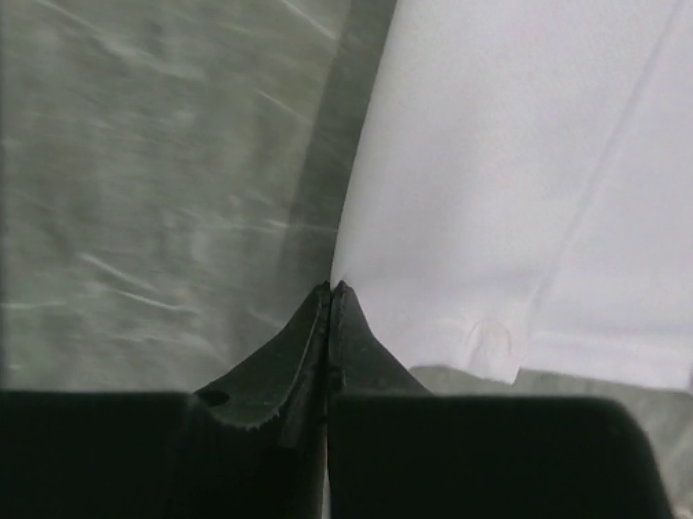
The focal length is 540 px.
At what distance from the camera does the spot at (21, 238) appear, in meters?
Looks like 0.164 m.
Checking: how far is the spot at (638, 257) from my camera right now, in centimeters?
That's 18.8 cm.
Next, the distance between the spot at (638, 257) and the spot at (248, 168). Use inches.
It's about 5.4 in.
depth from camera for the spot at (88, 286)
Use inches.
That's 6.9 in.
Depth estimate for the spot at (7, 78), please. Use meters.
Its depth is about 0.141 m.
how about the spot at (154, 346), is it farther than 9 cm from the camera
yep
